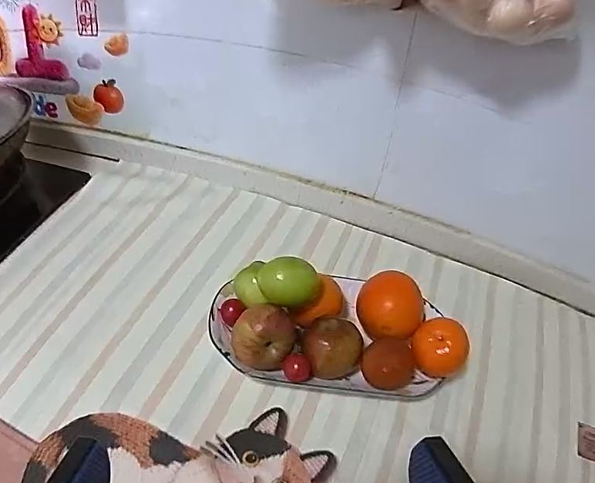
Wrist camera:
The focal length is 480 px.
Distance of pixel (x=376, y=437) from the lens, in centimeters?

44.8 cm.

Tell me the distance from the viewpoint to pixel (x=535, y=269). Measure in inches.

24.9 in.

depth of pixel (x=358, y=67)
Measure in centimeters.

56.7 cm.

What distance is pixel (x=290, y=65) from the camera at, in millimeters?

594 mm.

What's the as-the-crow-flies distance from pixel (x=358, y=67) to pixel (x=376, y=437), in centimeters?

43.4 cm.

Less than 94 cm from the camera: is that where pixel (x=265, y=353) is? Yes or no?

Yes.

